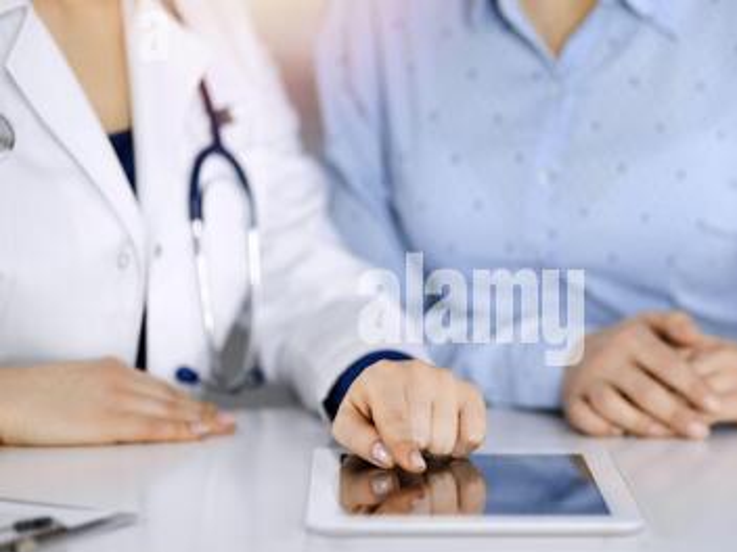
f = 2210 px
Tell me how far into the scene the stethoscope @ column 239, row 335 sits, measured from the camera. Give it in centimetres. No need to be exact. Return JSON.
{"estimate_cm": 200}
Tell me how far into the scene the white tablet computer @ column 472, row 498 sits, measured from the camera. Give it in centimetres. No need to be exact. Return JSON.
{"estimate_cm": 158}
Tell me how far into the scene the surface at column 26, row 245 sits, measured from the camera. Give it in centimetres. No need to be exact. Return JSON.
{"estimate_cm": 182}
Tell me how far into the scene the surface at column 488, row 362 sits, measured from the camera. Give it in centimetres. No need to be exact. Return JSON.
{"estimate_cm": 203}
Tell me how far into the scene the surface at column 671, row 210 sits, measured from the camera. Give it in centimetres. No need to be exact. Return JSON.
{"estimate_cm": 205}
